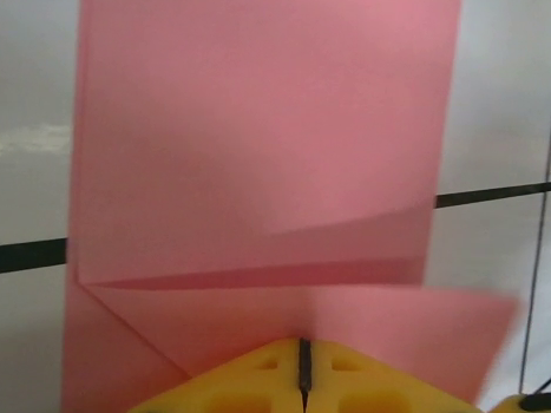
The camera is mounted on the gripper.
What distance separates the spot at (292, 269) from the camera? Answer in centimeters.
10.2 centimeters
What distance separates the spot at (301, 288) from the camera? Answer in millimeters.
104 millimeters
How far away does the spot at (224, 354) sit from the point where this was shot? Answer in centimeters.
9.4 centimeters
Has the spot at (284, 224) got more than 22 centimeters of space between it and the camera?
nope
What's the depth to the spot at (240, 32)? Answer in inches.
3.3 inches
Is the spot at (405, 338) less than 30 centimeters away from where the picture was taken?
yep
